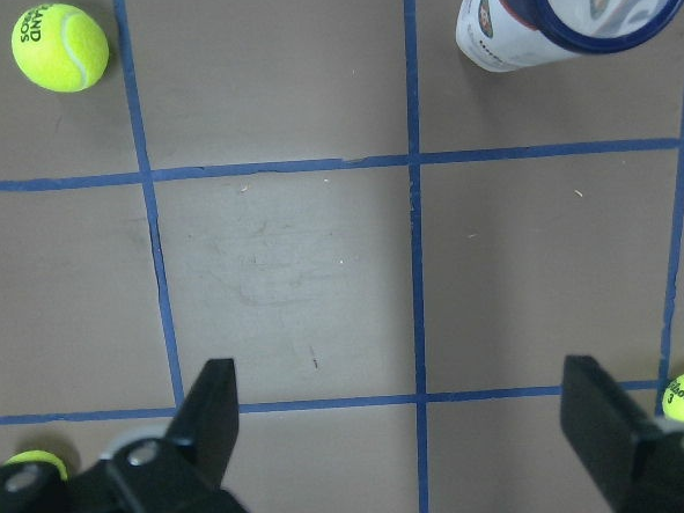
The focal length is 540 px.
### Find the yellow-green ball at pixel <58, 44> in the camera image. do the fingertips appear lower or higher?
lower

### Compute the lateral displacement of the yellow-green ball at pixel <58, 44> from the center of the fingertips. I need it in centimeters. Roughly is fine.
left by 24

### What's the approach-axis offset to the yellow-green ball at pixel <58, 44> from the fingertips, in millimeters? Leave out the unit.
267

